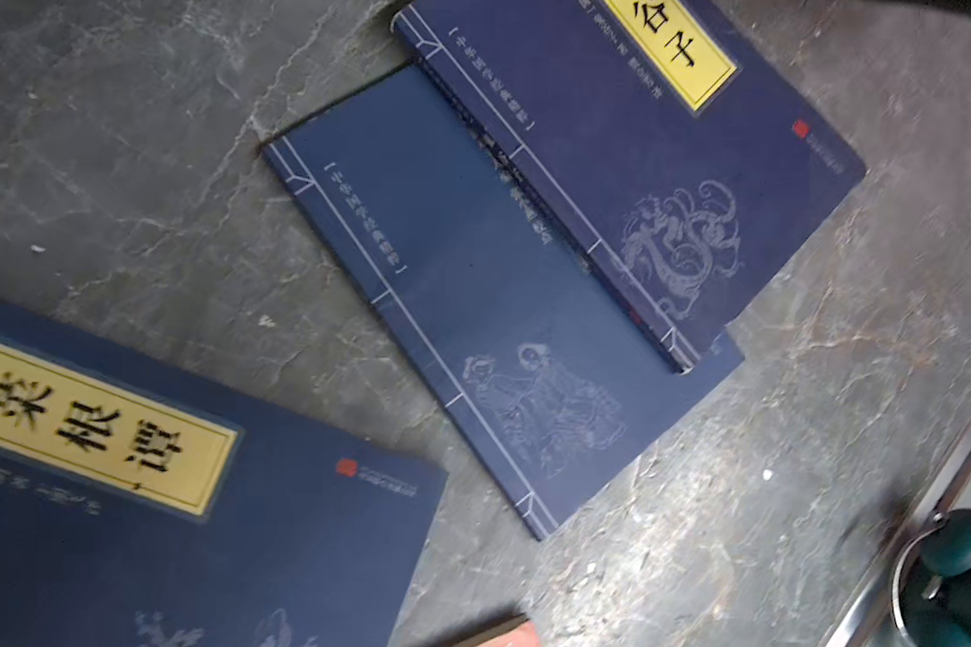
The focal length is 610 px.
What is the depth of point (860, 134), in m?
0.340
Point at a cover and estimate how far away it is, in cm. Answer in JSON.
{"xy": [690, 170], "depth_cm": 28.4}
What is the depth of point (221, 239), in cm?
24.0
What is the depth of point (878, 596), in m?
0.319
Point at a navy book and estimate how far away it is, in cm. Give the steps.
Position in the image: (547, 378)
Opposite edges: (379, 82), (641, 450)
Span in the image = sqrt((641 - 379)^2 + (450 - 82)^2) = 452 px
True span ≈ 18.5 cm
Depth = focal length * true span / span in the image = 610 * 18.5 / 452 = 25.0 cm
